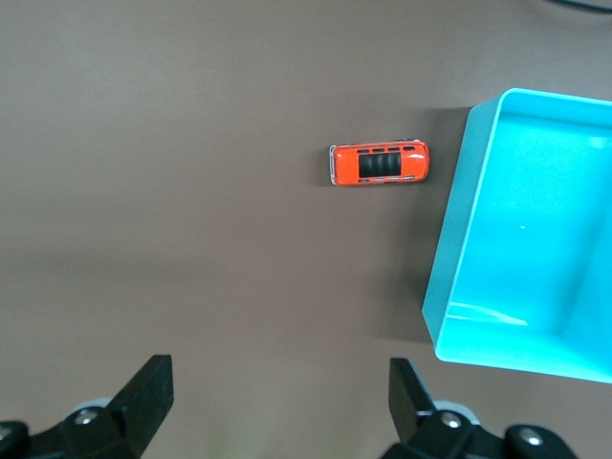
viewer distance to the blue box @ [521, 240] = 51 centimeters
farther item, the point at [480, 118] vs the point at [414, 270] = the point at [414, 270]
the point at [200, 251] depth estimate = 53 centimeters
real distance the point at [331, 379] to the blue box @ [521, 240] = 35 centimeters
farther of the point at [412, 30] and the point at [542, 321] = the point at [542, 321]
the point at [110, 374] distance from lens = 58 centimeters
